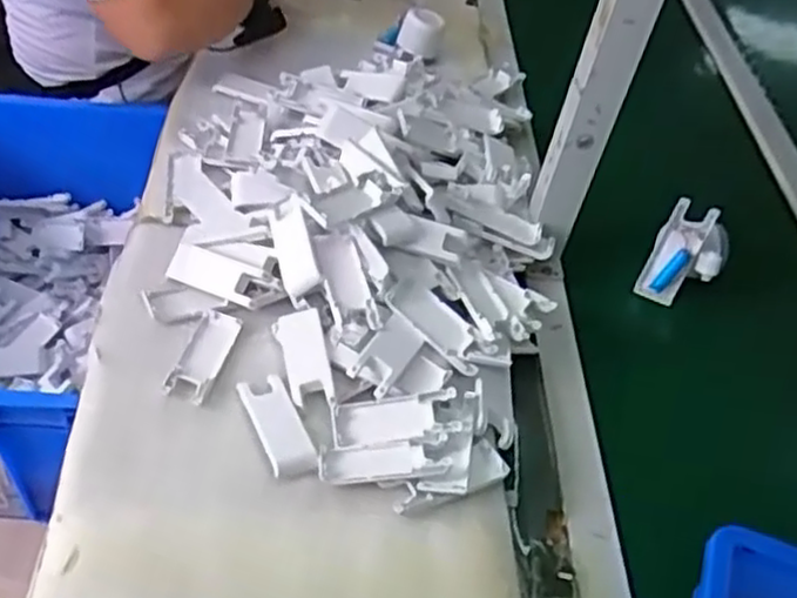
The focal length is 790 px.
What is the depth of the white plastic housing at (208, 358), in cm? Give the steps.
Endpoints: (228, 313), (182, 397)
Physical size ≈ 8.6 cm
Size in the image = √((228 − 182)² + (397 − 313)²) = 96 px
Distance from the camera = focal length × physical size ÷ size in the image = 790 × 8.6 ÷ 96 = 70.8 cm
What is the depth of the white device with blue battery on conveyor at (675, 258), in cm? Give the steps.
Endpoints: (711, 208), (666, 307)
Physical size ≈ 11.1 cm
Size in the image = √((711 − 666)² + (307 − 208)²) = 109 px
Distance from the camera = focal length × physical size ÷ size in the image = 790 × 11.1 ÷ 109 = 80.4 cm
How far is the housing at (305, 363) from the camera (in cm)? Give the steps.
Endpoints: (306, 307), (332, 403)
Physical size ≈ 8.9 cm
Size in the image = √((332 − 306)² + (403 − 307)²) = 99 px
Distance from the camera = focal length × physical size ÷ size in the image = 790 × 8.9 ÷ 99 = 71.0 cm
